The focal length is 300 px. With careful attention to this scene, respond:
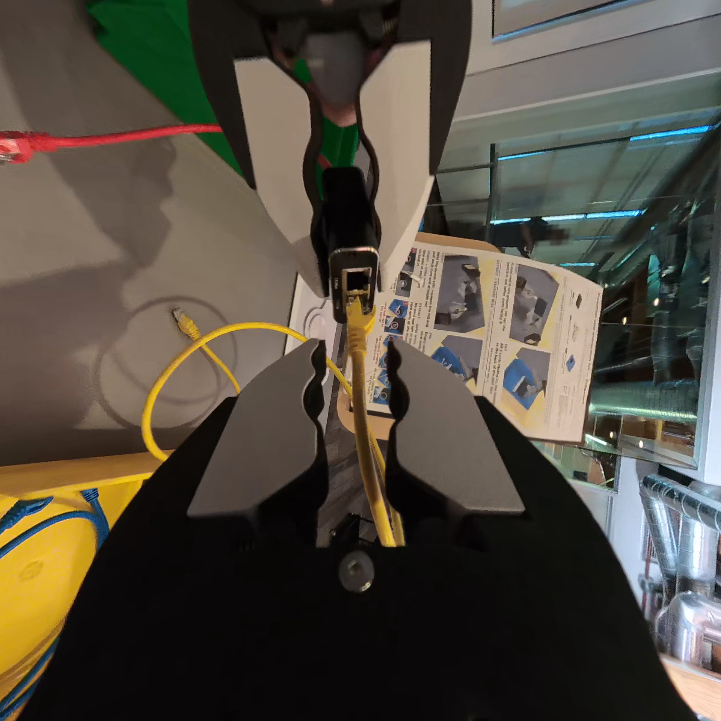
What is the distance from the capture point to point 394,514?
126 millimetres

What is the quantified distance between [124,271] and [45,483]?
19.8 centimetres

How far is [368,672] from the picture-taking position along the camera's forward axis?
0.132ft

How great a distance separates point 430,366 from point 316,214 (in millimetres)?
83

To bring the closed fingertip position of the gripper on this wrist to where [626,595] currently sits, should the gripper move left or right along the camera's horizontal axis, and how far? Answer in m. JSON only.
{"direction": "right", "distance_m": 0.046}

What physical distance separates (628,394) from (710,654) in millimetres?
2720

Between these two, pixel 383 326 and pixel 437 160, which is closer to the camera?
pixel 437 160

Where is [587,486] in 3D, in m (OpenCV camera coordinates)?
(2.478, 1.371, 3.302)

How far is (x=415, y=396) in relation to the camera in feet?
0.313

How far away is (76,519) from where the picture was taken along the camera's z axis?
0.283m

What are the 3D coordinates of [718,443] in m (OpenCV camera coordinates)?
(2.361, 0.548, 1.993)

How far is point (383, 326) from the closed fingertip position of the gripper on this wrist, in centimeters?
34.5

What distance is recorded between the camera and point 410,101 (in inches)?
4.46

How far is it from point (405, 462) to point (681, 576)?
155.06 inches

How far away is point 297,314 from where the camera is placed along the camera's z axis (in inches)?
21.75

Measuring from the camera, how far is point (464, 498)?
0.215 feet

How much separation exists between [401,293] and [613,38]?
3576 mm

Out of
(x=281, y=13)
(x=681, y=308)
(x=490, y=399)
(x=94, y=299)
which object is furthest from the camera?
(x=681, y=308)

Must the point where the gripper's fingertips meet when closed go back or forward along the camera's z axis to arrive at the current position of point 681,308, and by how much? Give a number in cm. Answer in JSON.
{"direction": "forward", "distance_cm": 290.2}

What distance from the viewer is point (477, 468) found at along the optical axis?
0.237 feet

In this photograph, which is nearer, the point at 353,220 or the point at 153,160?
the point at 353,220

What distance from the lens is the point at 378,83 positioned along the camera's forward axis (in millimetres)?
111

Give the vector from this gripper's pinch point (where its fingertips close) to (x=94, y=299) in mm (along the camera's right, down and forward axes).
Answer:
(-245, -50, 135)

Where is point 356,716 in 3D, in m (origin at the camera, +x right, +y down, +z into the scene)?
(0.000, 0.044, 0.037)

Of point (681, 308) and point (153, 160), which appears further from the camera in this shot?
point (681, 308)

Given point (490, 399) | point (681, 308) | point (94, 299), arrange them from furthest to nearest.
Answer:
1. point (681, 308)
2. point (490, 399)
3. point (94, 299)

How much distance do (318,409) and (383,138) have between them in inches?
4.25
